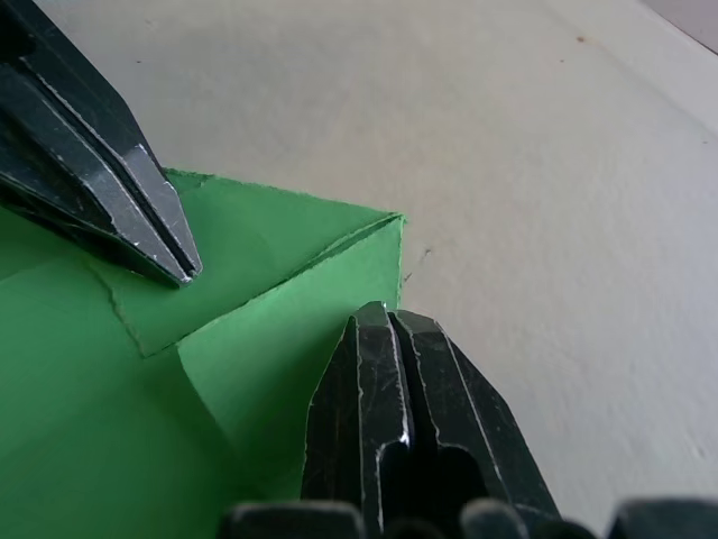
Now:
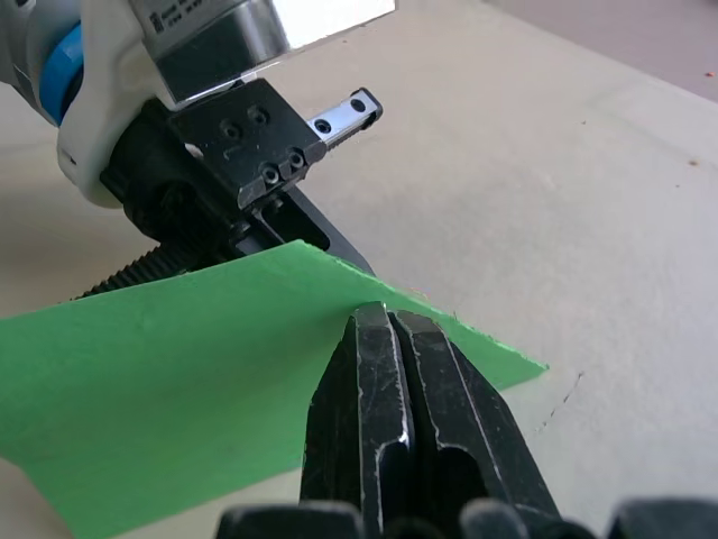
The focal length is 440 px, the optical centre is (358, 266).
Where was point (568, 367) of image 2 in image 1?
[408, 260]
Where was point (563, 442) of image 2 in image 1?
hidden
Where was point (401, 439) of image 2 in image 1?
on the gripper
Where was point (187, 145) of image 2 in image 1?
out of view
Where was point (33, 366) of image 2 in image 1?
out of view
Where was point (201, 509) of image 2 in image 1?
out of view
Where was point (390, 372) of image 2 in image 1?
on the gripper
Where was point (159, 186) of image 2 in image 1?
out of view
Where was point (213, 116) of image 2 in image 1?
out of view
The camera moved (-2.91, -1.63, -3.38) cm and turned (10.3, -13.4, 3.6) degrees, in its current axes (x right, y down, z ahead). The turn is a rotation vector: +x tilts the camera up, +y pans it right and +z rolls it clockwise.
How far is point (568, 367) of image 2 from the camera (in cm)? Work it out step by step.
In image 1: (408, 260)
Lens distortion: small
With the camera's turn undone = (408, 260) rotated by (-10.3, 13.4, -3.6) degrees = (521, 335)
Parallax in x = 521 − 568 = -47 px
Pixels from centre = 521 − 358 = 163 px
Depth = (focal length × move right − pixels from centre × move ahead) / parallax = (440 × (-2.91) − 163 × (-3.38)) / (-47) = (-1280.4 − (-550.94)) / (-47) = -729.46 / (-47) = 15.5 cm
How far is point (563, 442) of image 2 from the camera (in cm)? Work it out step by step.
In image 1: hidden, so can't triangulate
Estimated depth ≈ 13.1 cm
